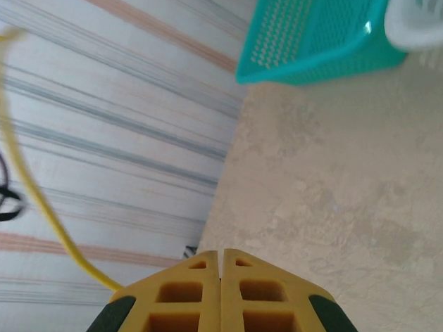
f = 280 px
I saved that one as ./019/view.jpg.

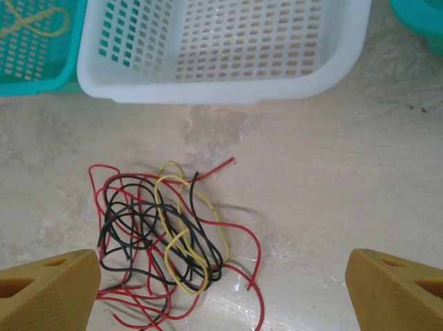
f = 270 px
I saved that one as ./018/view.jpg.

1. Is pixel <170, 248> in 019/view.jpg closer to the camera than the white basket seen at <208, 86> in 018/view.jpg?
no
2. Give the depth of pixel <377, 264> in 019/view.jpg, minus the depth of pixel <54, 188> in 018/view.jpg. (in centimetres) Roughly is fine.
-15 centimetres
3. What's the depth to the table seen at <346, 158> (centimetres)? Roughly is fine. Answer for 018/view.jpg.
about 25 centimetres
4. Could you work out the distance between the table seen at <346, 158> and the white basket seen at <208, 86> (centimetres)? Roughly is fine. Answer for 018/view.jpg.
about 14 centimetres
